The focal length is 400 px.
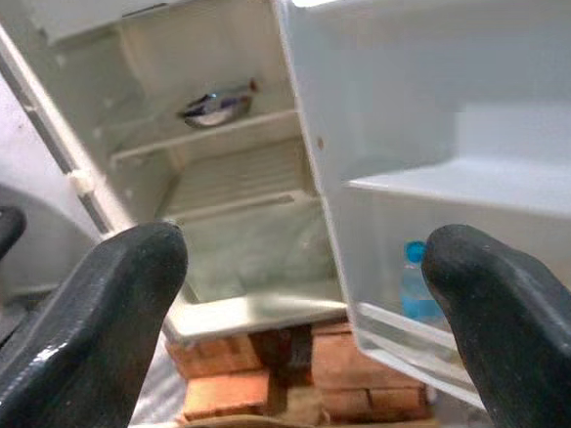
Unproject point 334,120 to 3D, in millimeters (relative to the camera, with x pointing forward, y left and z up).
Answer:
(484, -59, 113)

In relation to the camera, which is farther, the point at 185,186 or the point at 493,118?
the point at 185,186

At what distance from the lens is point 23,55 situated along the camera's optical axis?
1.878 feet

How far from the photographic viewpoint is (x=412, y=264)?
549 millimetres

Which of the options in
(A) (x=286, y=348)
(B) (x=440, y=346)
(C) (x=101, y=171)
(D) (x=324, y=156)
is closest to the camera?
(D) (x=324, y=156)

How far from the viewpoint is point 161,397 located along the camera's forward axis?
3.463ft

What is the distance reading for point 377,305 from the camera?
626 millimetres

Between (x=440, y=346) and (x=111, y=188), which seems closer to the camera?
(x=440, y=346)

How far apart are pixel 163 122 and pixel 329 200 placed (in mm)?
377

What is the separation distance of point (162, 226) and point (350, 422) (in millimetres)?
894

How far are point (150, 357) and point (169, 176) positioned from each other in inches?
37.15

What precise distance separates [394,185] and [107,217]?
0.51 metres

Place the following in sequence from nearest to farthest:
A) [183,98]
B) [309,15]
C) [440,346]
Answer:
[309,15], [440,346], [183,98]

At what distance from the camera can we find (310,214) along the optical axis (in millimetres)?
810

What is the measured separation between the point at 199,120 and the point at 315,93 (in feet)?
1.05

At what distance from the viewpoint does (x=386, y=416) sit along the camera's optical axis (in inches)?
32.75

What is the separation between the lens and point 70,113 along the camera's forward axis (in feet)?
2.14

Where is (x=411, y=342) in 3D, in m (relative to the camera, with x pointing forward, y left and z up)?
(0.607, -0.192, -0.197)

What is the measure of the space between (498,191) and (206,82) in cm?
70.2

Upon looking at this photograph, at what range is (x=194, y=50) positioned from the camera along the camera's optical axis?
2.888ft

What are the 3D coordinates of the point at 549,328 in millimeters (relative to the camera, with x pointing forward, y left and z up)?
(61, -41, -18)

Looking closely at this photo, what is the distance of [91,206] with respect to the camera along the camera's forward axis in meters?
0.69

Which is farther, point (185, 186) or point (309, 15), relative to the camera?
point (185, 186)
